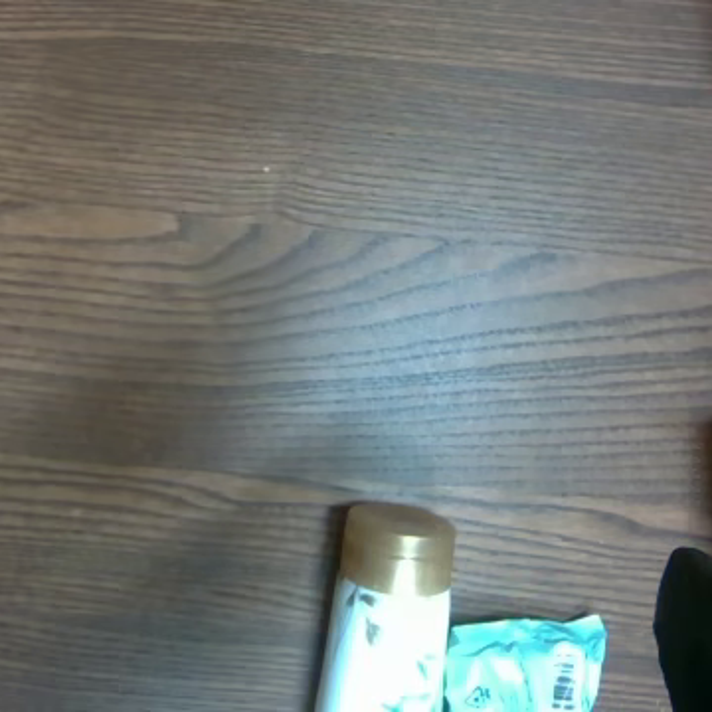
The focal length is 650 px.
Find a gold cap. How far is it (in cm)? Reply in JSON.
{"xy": [398, 540], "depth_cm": 26.0}
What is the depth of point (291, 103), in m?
0.316
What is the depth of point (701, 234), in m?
0.320
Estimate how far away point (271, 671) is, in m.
0.300
